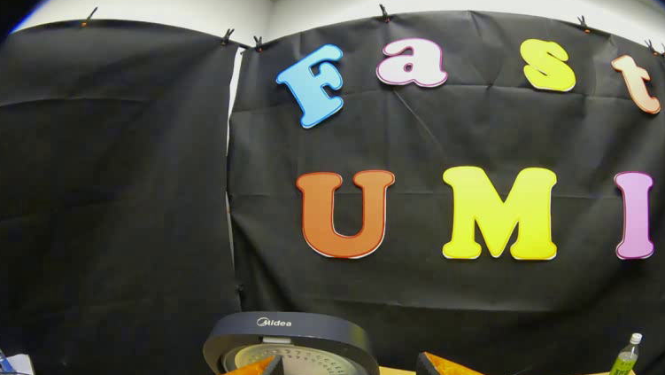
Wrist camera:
What distance separates the spot at pixel <132, 163> from the camera (centimeters)? No need to be exact. 71
Compute the depth of the spot at pixel <251, 177> in camera coordinates. In centimeters, please. No need to be exact. 98
what is distance of the spot at pixel <202, 269> to the camera
In centimeters, please. No need to be exact. 84
Which is further into the scene, the spot at pixel <325, 180> or the spot at pixel <435, 285>? spot at pixel <325, 180>
Range to the spot at pixel <341, 306> (centimeters)? No need to be exact. 80
Tell me how far it is between the spot at pixel <202, 269> and the spot at pixel <132, 163>. In centimeters, please. No need to be exact. 46
Tell me the distance from the viewpoint to the spot at pixel <141, 156>. In centimeters, please. No need to be exact. 74
